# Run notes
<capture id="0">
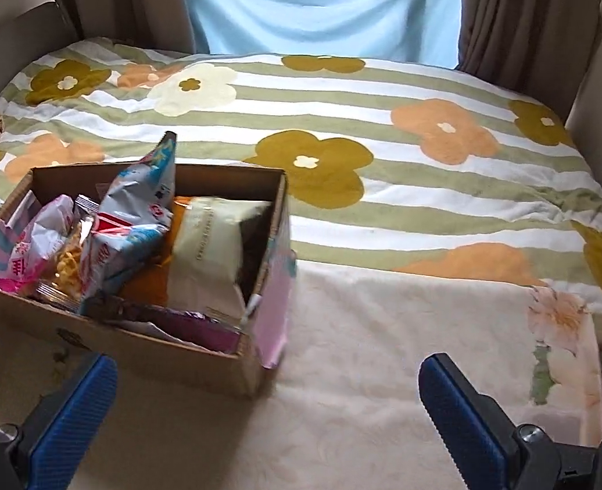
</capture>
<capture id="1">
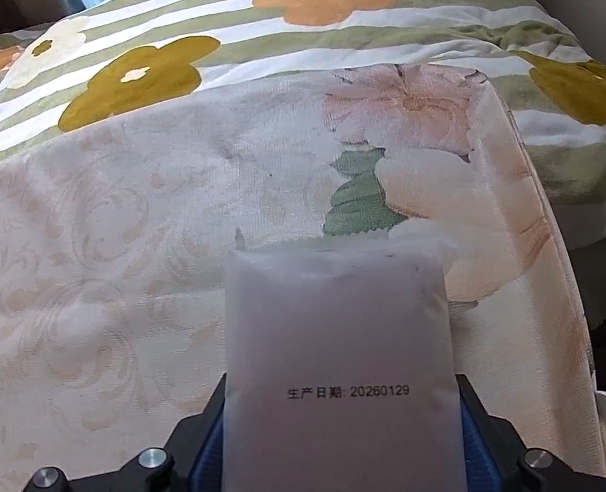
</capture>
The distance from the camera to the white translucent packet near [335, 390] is 9.1cm.
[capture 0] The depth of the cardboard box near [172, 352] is 21.6cm.
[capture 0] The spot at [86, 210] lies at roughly 30.7cm from the camera.
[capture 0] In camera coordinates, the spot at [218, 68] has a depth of 103.1cm.
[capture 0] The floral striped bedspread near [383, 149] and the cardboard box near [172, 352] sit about 70.9cm from each other.
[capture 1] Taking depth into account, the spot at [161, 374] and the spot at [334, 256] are 8.1cm apart.
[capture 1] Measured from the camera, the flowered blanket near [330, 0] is 66.0cm away.
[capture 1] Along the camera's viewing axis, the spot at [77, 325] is 15.0cm out.
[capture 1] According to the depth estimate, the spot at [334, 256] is 11.2cm from the camera.
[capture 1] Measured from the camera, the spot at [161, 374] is 13.4cm away.
